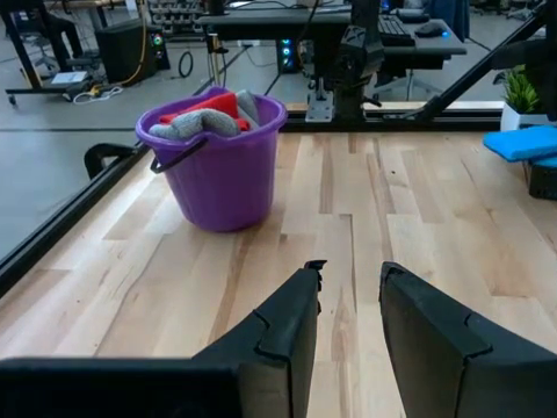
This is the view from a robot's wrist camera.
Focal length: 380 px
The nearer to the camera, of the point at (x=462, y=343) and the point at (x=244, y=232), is the point at (x=462, y=343).
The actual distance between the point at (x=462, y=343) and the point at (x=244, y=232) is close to 410 millimetres.
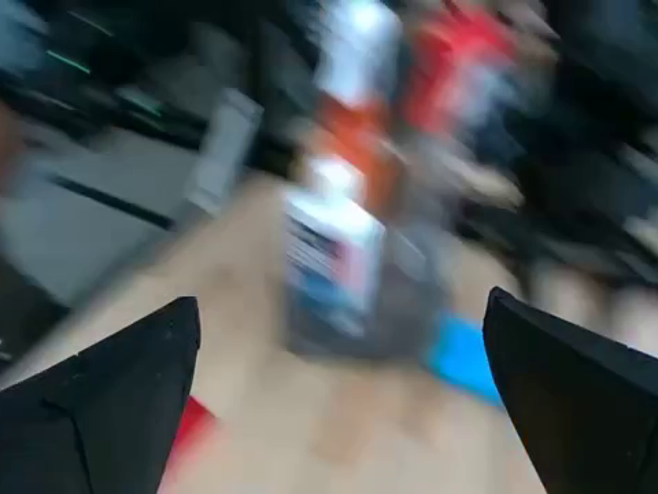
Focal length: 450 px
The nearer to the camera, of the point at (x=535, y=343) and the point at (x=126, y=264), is the point at (x=535, y=343).
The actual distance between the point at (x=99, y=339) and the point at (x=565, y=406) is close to 398 millimetres.
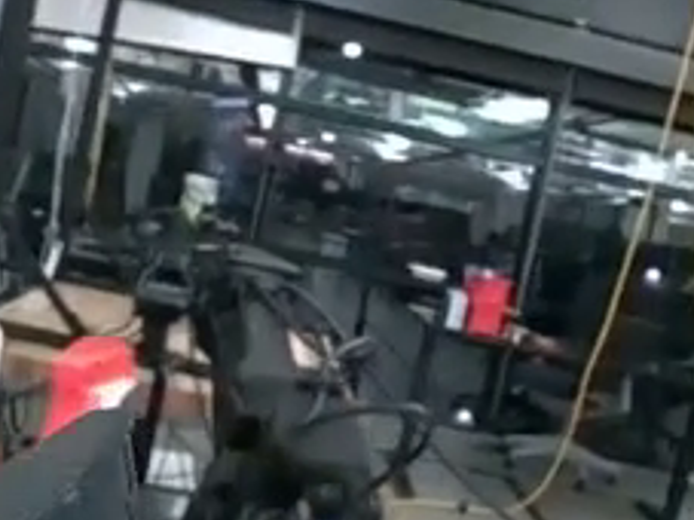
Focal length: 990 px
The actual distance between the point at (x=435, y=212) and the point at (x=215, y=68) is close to 1212 millimetres.
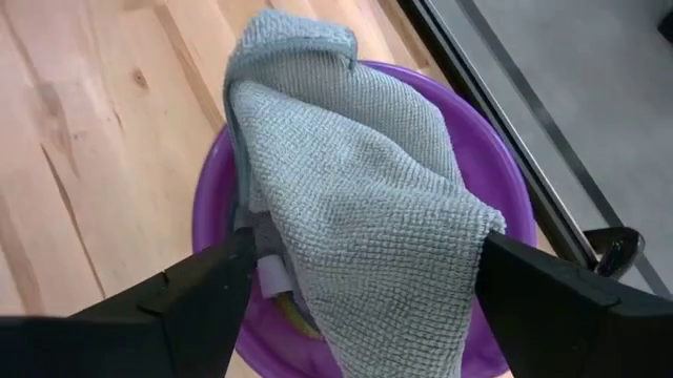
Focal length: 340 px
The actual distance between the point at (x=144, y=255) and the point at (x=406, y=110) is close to 226 millimetres.
